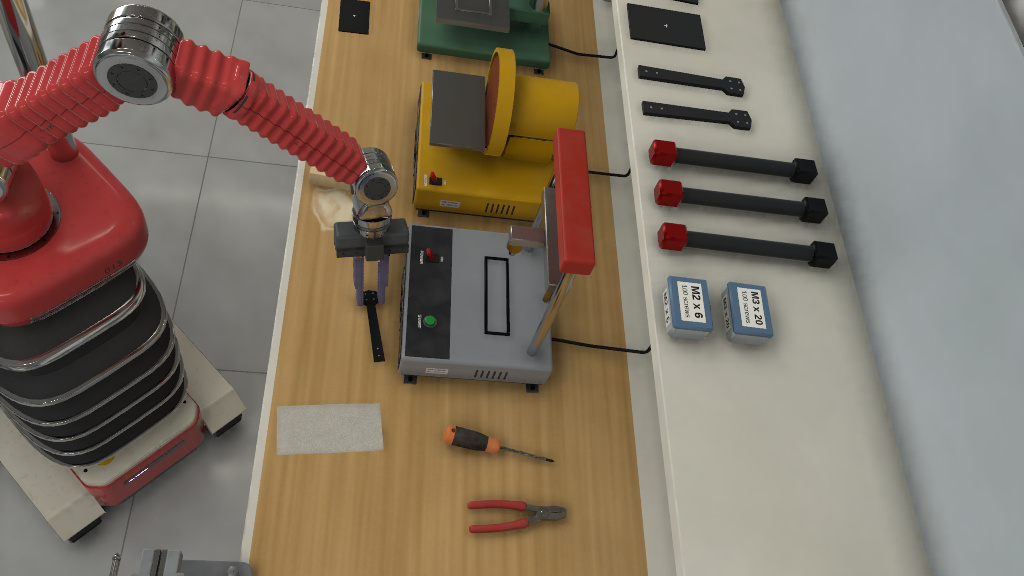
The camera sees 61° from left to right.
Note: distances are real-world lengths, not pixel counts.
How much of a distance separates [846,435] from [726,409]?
0.14 metres

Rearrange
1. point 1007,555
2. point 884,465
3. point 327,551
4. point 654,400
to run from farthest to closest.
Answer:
point 654,400
point 327,551
point 884,465
point 1007,555

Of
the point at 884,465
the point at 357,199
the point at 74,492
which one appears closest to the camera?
the point at 884,465

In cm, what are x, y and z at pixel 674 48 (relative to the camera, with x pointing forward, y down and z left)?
(120.5, -33.5, -22.7)

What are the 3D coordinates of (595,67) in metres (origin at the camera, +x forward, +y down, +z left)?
(2.121, -0.543, -0.206)

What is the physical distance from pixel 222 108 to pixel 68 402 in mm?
800

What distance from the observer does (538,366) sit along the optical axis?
157.4 centimetres

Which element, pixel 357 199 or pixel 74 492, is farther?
pixel 74 492

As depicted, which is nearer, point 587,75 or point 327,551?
point 327,551

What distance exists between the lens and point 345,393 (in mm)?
1546

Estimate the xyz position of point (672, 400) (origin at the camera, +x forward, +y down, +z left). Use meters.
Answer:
(0.910, 0.119, -0.169)

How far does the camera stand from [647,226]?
3.370 feet

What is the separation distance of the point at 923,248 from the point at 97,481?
177.5 cm

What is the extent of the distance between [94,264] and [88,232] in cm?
6.0

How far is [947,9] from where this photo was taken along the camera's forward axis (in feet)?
3.02

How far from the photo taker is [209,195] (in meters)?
2.65

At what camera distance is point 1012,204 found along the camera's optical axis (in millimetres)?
803

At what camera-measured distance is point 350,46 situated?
1.99 m

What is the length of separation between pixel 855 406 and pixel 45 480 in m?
1.81

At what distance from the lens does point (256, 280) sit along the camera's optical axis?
2530mm

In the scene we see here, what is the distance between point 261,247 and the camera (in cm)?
259.1

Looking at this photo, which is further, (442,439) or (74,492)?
(74,492)

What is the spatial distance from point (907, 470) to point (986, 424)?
0.13 meters
